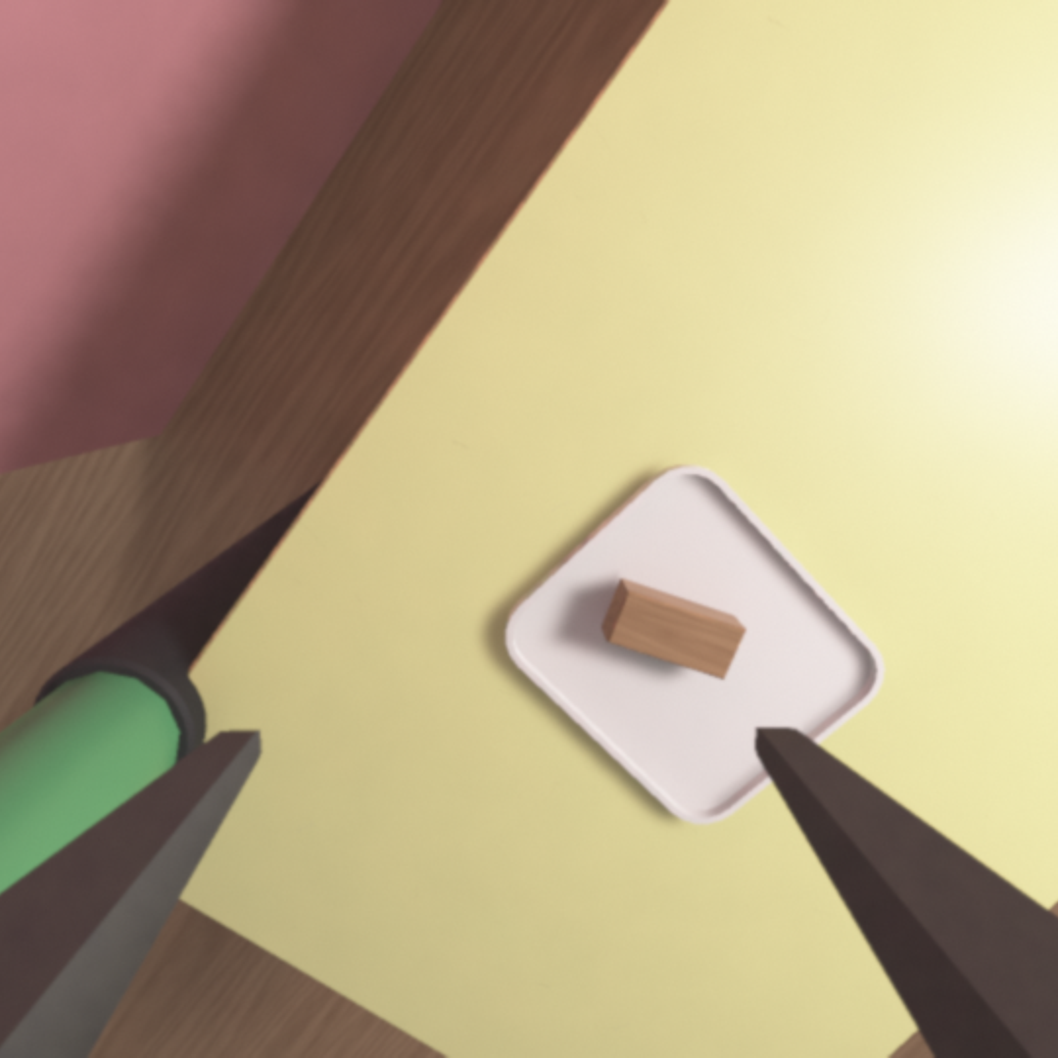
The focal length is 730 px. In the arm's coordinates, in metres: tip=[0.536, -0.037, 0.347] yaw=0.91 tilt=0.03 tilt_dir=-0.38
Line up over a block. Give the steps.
Block: pixel (673, 629)
Going straight down, the gripper lands at: (501, 478)
Error right in the image ~ 0.090 m
Error up in the image ~ -0.077 m
Image right, in the arm's axes = (cos(yaw), sin(yaw)) = (cos(0.91), sin(0.91)) = (0.614, 0.790)
Image up, in the arm's axes = (-sin(yaw), cos(yaw)) = (-0.790, 0.614)
Move = error right * image right + error up * image up = 0.090 * (0.614, 0.790) + (-0.077) * (-0.790, 0.614) = (0.116, 0.024) m
Goal = tip + move = (0.536, -0.037) + (0.116, 0.024) = (0.652, -0.013) m
Distance to move = sqrt(0.116**2 + 0.024**2) = 0.118 m
Already lined up (within 0.02 m)? 0.118 >= 0.02, so no
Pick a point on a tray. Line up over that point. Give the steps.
Tray: pixel (674, 706)
Going straight down, the gripper lands at: (501, 478)
Error right in the image ~ 0.099 m
Error up in the image ~ -0.134 m
Image right, in the arm's axes = (cos(yaw), sin(yaw)) = (cos(0.91), sin(0.91)) = (0.614, 0.790)
Image up, in the arm's axes = (-sin(yaw), cos(yaw)) = (-0.790, 0.614)
Move = error right * image right + error up * image up = 0.099 * (0.614, 0.790) + (-0.134) * (-0.790, 0.614) = (0.167, -0.004) m
Goal = tip + move = (0.536, -0.037) + (0.167, -0.004) = (0.703, -0.041) m
Distance to move = sqrt(0.167**2 + (-0.004)**2) = 0.167 m
Already lined up (within 0.02 m)? 0.167 >= 0.02, so no
